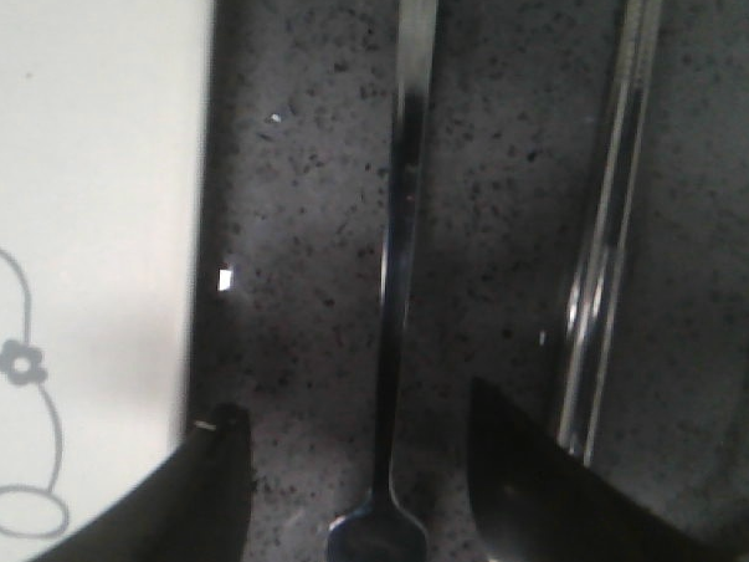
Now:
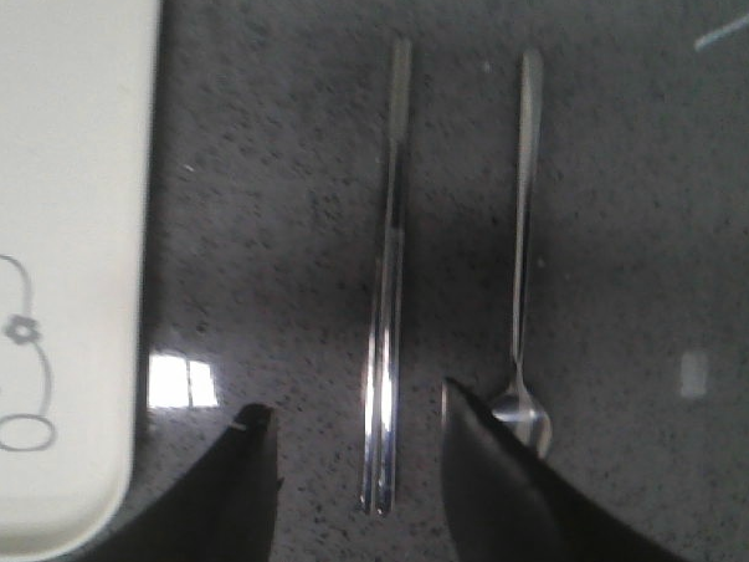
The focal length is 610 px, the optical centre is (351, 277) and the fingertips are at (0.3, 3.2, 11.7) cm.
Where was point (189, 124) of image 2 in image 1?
[280, 41]
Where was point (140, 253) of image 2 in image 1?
[191, 261]
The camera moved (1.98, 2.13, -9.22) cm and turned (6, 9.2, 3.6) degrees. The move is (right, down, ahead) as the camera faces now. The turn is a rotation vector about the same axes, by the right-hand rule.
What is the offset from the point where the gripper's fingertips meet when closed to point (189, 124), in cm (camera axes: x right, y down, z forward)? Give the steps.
Same point in image 1: (280, 41)
Lens distortion: small
Without the rotation = (280, 41) rotated by (-6, -9.2, -3.6) degrees = (169, 113)
Parallax in x = 169 - 189 = -20 px
Pixels from centre = 169 - 351 = -182 px
Depth = (focal length · move right - pixels from centre · move ahead) / parallax = (610 · 1.98 - (-182) · (-9.22)) / (-20) = (1207.8 - 1678.04) / (-20) = -470.24 / (-20) = 23.5 cm
Right of the camera = (x - centre x) · depth / focal length = (189 - 351) · 23.5 / 610 = -6.2 cm
Down from the camera = (y - centre y) · depth / focal length = (124 - 277) · 23.5 / 610 = -5.9 cm
From the fingertips = (right, down, depth) - fingertips = (-6.2, -5.9, 23.5) - (0.3, 3.2, 11.7) = (-6.5, -9.1, 11.8) cm
Is that point where the fingertips would close? no
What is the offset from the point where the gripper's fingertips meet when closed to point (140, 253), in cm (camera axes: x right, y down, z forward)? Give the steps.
Same point in image 1: (191, 261)
Lens distortion: small
Without the rotation = (191, 261) rotated by (-6, -9.2, -3.6) degrees = (81, 340)
Parallax in y = 340 - 253 = 87 px
Pixels from centre = 340 - 277 = 63 px
Depth = (focal length · move down - pixels from centre · move ahead) / parallax = (610 · 2.13 - 63 · (-9.22)) / 87 = (1299.3 - (-580.86)) / 87 = 1880.16 / 87 = 21.6 cm
Right of the camera = (x - centre x) · depth / focal length = (140 - 351) · 21.6 / 610 = -7.5 cm
Down from the camera = (y - centre y) · depth / focal length = (253 - 277) · 21.6 / 610 = -0.8 cm
From the fingertips = (right, down, depth) - fingertips = (-7.5, -0.8, 21.6) - (0.3, 3.2, 11.7) = (-7.8, -4.0, 9.9) cm
Is that point where the fingertips would close? no
